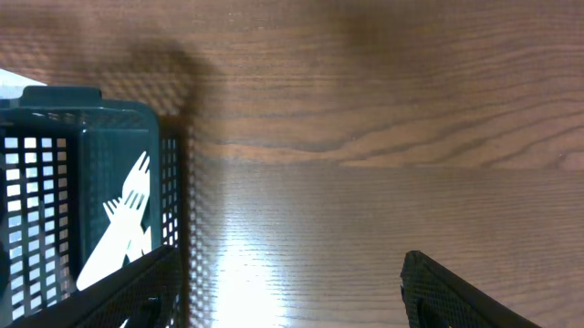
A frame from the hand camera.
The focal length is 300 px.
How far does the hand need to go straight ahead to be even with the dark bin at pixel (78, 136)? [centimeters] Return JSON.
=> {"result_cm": 19.8}
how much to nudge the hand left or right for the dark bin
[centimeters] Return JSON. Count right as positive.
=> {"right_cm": -20.8}
